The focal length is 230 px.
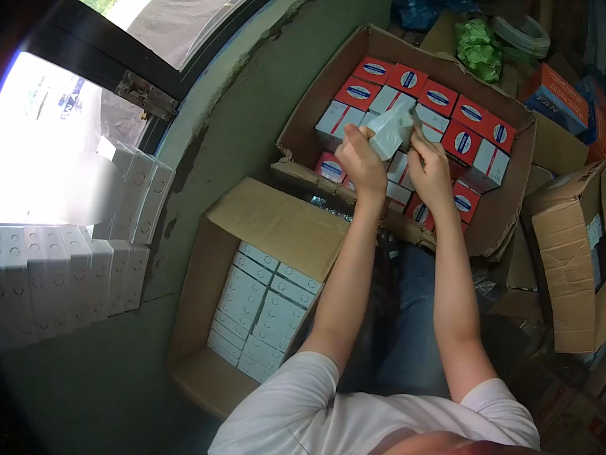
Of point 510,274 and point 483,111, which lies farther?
point 483,111

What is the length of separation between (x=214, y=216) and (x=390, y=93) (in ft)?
2.078

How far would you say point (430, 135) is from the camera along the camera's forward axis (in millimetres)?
593

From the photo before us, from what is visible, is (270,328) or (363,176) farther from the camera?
(270,328)

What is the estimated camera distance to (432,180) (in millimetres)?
296

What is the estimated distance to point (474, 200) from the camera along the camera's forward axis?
68.2 cm

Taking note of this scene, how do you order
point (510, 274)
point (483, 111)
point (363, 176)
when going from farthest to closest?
point (483, 111) → point (510, 274) → point (363, 176)

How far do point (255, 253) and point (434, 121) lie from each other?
671mm

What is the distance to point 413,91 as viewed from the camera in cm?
60.8

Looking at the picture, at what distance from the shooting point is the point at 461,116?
559 mm

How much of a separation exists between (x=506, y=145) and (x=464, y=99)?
20.9 cm

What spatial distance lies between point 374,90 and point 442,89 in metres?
0.241

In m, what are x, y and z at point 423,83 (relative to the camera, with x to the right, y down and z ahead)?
(0.388, -0.494, 0.596)

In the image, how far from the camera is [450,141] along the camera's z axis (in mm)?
571

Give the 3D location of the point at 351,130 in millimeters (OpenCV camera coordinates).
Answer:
(57, -122, 269)

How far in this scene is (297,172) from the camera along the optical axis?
55.3 centimetres

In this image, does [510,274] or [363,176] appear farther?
[510,274]

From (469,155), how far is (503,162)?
13.3 centimetres

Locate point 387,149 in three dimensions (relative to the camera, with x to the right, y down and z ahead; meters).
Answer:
(0.120, -0.115, 0.311)

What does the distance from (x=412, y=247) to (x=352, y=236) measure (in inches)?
11.50

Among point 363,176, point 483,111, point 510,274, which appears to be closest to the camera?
point 363,176

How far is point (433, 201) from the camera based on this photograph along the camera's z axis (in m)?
0.304

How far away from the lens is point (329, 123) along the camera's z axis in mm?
667
